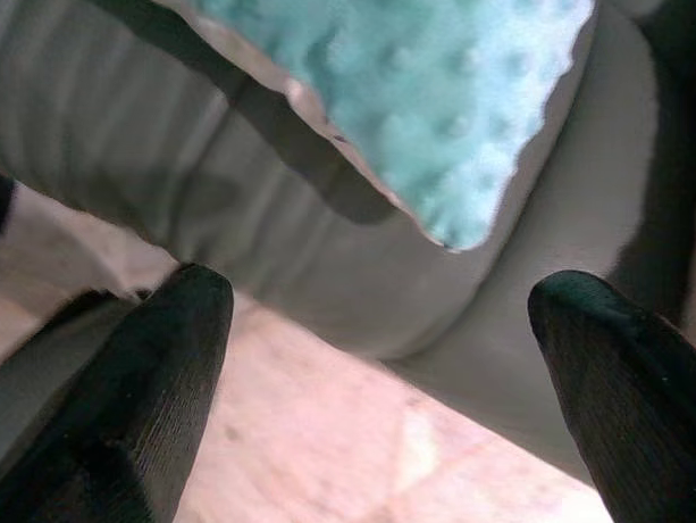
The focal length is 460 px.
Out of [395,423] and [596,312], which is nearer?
[596,312]

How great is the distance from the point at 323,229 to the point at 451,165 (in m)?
0.085

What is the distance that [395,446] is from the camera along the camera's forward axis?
675mm

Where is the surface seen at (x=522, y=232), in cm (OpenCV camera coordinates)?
(9.2, -1.5, 24.3)

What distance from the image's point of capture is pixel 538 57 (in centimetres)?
15.1

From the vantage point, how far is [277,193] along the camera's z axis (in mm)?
214

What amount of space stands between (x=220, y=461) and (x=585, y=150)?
2.009ft

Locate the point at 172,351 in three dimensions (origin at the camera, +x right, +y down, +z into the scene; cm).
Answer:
(-2.6, 1.4, 6.9)

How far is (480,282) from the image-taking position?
0.248m

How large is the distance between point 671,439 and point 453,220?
114 mm

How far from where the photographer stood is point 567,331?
88mm

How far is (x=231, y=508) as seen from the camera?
2.132ft

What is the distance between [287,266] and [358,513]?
0.576 metres

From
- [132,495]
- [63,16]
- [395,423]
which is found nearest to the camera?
[132,495]

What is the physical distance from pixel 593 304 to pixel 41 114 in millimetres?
218

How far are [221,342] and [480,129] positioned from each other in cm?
10.8

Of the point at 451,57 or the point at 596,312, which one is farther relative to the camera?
the point at 451,57

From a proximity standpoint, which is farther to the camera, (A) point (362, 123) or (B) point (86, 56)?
(B) point (86, 56)

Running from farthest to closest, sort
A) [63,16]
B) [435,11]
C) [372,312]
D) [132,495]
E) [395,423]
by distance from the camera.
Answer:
[395,423] > [372,312] > [63,16] > [435,11] > [132,495]

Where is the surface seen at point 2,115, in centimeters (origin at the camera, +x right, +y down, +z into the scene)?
(-14.6, -6.2, 19.4)

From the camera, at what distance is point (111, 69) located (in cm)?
19.0

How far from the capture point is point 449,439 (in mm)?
688

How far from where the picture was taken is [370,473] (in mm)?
677
